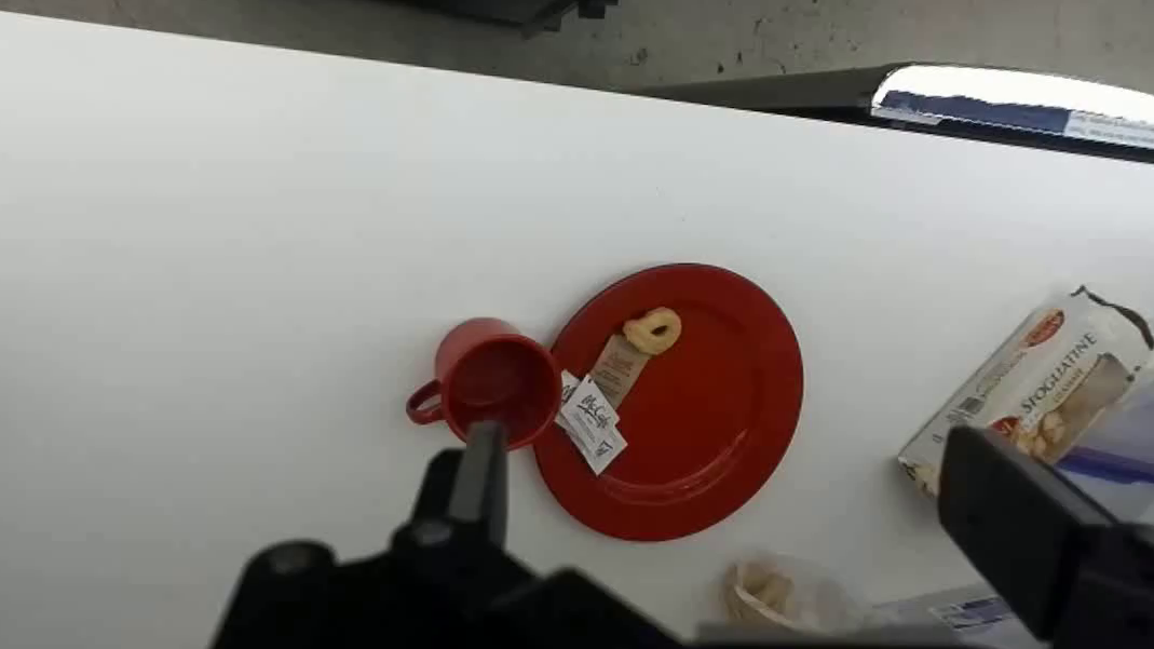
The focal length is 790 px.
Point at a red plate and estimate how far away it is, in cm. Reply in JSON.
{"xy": [717, 411], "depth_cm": 72.7}
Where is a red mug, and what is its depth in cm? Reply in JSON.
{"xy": [500, 384], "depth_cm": 65.8}
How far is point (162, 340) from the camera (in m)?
0.581
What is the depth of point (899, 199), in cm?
72.0
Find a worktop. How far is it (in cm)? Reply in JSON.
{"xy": [202, 249], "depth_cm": 57.2}
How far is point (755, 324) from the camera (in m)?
0.700
